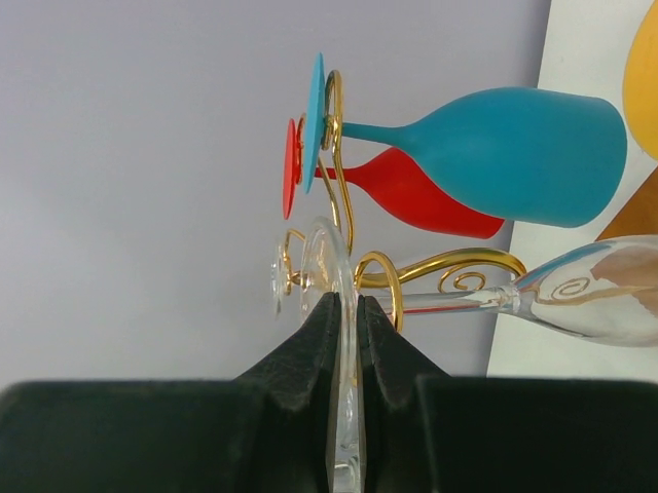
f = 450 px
Looking through the camera, pixel <280, 325> is about 62 centimetres away.
Pixel <240, 314> sits 60 centimetres from the camera.
Pixel <413, 175> appears at a camera distance of 33 centimetres.
The z-distance from the camera to pixel <312, 390> is 7 centimetres.
Pixel <5, 378> sits 57 centimetres from the camera.
Straight-line distance, pixel <240, 314> to pixel <280, 325>: 6 centimetres.
